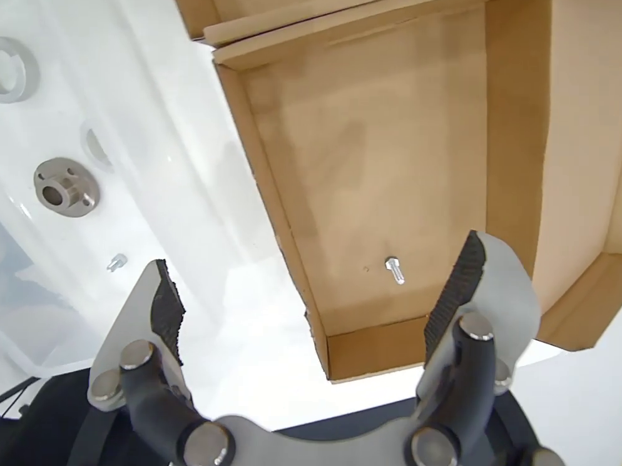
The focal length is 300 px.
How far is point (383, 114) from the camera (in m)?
0.257
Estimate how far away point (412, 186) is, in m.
0.291
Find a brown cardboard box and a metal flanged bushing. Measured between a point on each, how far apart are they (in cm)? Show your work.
Brown cardboard box: pixel (401, 114), depth: about 25.8 cm
Metal flanged bushing: pixel (64, 183), depth: about 25.2 cm
Offset across the image: about 29.6 cm
Depth offset = 25.8 - 25.2 = 0.6 cm
Distance = sqrt(offset across the image^2 + depth offset^2) = sqrt(29.6^2 + 0.6^2) = 29.6 cm
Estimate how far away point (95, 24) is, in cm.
21.4
